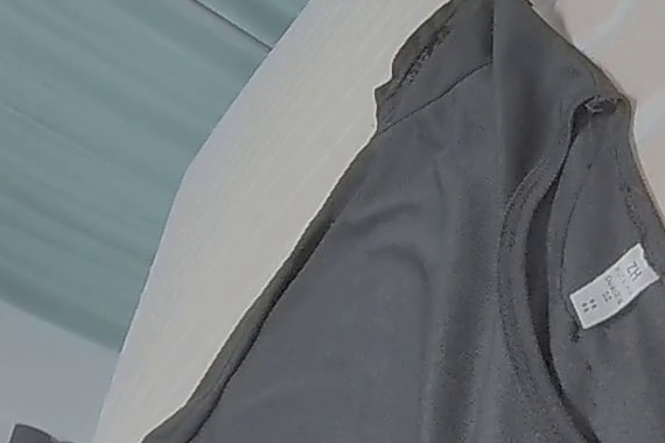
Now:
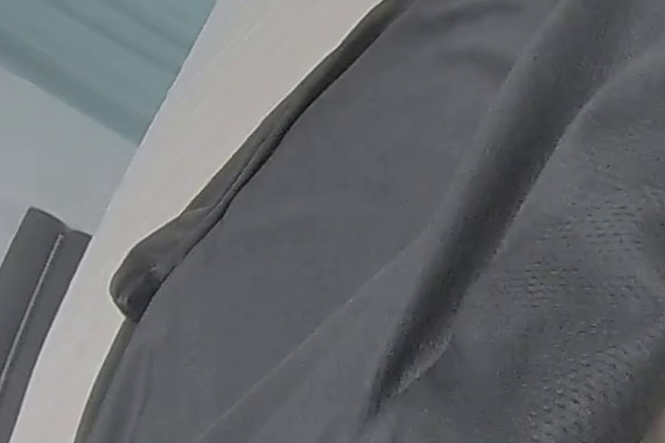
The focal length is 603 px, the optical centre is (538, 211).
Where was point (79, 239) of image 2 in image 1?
out of view
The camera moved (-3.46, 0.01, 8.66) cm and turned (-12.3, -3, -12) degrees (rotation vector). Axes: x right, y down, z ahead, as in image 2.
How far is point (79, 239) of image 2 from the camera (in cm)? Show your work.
In image 1: out of view, so can't triangulate
Estimated depth ≈ 198.9 cm
